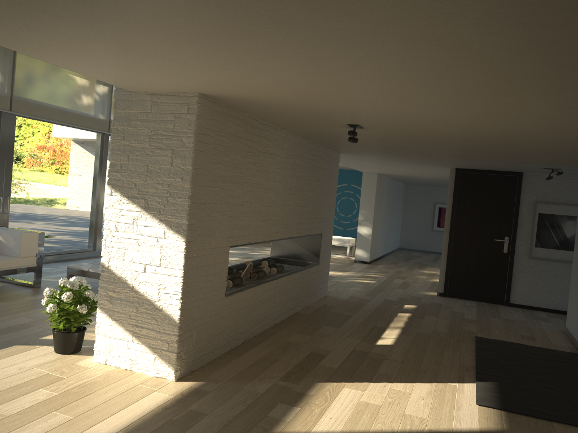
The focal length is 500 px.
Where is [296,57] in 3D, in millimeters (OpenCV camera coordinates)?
(32, -691, 2268)

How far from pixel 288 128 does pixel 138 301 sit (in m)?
2.13

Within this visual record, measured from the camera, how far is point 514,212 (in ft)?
23.7

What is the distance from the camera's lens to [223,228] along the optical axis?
12.6 feet

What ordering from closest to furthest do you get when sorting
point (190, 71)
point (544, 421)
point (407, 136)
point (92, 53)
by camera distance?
point (92, 53), point (190, 71), point (544, 421), point (407, 136)

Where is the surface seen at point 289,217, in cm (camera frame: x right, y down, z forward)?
(0, 8, 519)

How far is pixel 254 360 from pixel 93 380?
3.99ft

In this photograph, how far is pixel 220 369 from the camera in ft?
12.1

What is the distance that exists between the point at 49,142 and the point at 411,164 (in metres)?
5.39

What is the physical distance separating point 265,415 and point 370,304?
3.71m

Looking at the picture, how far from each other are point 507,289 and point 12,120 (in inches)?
285

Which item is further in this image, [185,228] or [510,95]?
[185,228]

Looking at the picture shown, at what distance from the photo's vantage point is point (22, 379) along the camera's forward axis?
3.20 metres

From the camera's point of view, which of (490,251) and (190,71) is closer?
(190,71)

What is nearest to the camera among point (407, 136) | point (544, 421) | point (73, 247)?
point (544, 421)

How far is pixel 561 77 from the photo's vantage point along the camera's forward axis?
2204 millimetres

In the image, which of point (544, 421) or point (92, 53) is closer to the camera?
point (92, 53)

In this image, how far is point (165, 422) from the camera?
2.80 m

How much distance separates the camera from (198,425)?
2800 millimetres

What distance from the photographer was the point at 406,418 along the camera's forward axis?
3.13 metres

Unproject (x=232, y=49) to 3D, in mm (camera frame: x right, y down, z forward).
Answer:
(-253, -715, 2232)

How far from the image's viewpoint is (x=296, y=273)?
560 centimetres

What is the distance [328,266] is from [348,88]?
4.31 m
